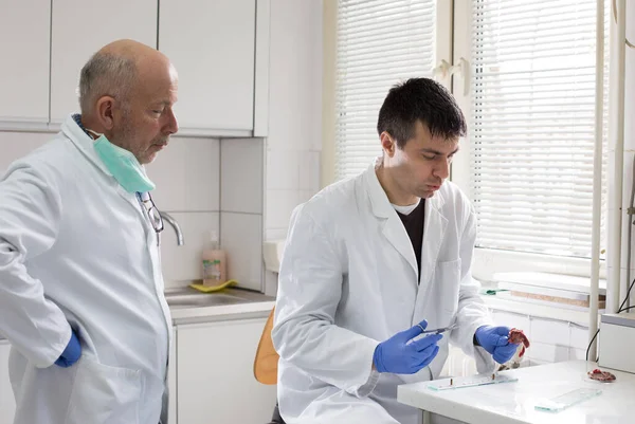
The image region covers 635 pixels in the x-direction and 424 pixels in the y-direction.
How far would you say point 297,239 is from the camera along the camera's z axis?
210 cm

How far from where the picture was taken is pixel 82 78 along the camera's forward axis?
1929mm

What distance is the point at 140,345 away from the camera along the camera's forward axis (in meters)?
1.88

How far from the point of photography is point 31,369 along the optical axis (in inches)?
71.6

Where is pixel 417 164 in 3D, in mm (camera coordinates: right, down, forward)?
(243, -116, 2059)

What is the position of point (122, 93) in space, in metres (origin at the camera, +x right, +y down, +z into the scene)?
(-0.43, -0.26, 1.88)

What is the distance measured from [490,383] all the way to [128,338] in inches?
32.8

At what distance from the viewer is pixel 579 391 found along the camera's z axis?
6.30 feet

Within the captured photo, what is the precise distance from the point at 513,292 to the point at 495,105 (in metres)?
0.70

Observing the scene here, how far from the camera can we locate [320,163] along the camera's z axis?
375 cm

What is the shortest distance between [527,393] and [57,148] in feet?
3.84

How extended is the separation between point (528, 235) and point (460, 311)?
0.70 meters

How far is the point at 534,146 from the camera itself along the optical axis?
2.82 meters

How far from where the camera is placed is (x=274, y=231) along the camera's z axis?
3572 mm

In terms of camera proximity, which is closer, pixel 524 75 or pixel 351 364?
pixel 351 364

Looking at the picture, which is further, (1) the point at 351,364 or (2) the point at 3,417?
(2) the point at 3,417

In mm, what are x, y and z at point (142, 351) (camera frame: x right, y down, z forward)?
(-390, 311, 1884)

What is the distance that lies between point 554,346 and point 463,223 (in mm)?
555

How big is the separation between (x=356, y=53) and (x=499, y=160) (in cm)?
91

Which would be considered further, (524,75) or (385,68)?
(385,68)

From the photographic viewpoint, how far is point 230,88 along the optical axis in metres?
3.40

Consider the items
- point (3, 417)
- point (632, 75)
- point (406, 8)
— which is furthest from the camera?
point (406, 8)

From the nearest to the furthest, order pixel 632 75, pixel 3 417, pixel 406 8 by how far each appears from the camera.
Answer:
pixel 632 75 < pixel 3 417 < pixel 406 8
